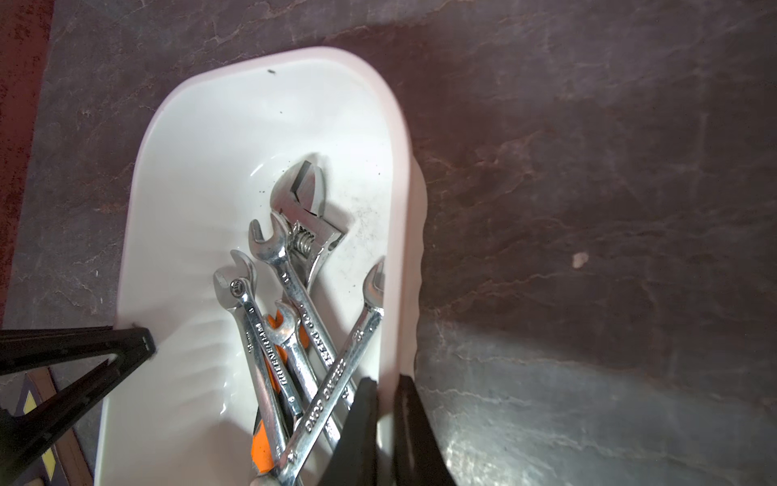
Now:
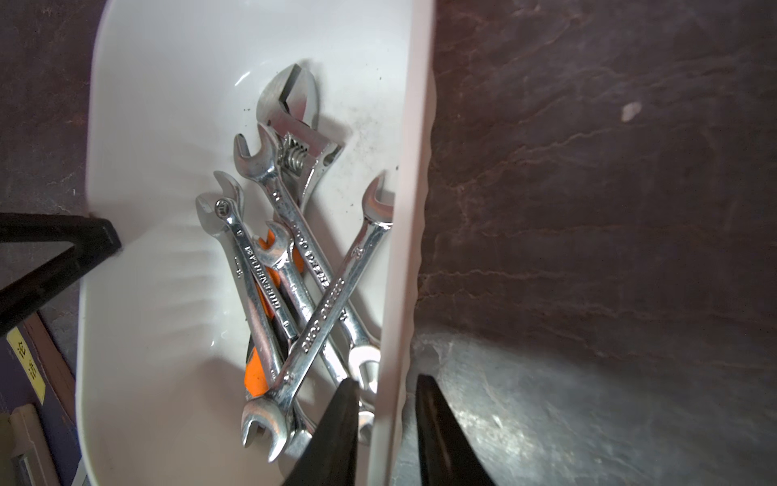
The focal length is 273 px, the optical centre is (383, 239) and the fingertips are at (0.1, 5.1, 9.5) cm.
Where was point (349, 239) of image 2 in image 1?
[351, 320]
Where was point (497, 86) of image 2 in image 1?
[466, 224]
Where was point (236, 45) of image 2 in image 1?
[252, 145]
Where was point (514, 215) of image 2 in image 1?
[485, 341]
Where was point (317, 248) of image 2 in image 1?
[322, 327]
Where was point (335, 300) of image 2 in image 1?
[337, 381]
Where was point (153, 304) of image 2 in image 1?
[170, 378]
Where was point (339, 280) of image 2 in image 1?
[341, 361]
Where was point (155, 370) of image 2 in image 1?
[167, 443]
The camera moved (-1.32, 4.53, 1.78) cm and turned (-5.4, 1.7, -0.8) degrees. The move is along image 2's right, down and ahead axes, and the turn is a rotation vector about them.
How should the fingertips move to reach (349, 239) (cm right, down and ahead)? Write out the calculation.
Same point in image 1: (351, 320)
Lens distortion: small, but non-square pixels can throw off triangulation
Estimated depth ≈ 15.3 cm
Right of the camera = (x - centre x) * depth / focal length = (349 - 383) * 15.3 / 273 = -1.9 cm
Down from the camera = (y - centre y) * depth / focal length = (239 - 239) * 15.3 / 273 = 0.0 cm
From the fingertips = (right, down, depth) - fingertips = (-1.9, 0.0, 15.3) - (0.1, 5.1, 9.5) = (-2.0, -5.1, 5.8) cm
Between the fingers? no
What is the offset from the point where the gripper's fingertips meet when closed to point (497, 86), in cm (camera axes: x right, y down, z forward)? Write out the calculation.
Same point in image 1: (466, 224)
Lens distortion: small
Without the rotation = (466, 224) rotated by (5.4, -1.7, 0.8) degrees = (458, 199)
Parallax in y = 199 - 86 = 113 px
Pixels from centre = 199 - 239 = -40 px
Depth = (focal length * move down - pixels from centre * move ahead) / parallax = (273 * 4.53 - (-40) * 1.78) / 113 = (1236.69 - (-71.2)) / 113 = 1307.89 / 113 = 11.6 cm
Right of the camera ≈ 4.9 cm
Down from the camera ≈ -6.1 cm
From the fingertips = (right, down, depth) - fingertips = (4.9, -6.1, 11.6) - (0.1, 5.1, 9.5) = (4.8, -11.2, 2.1) cm
Between the fingers? no
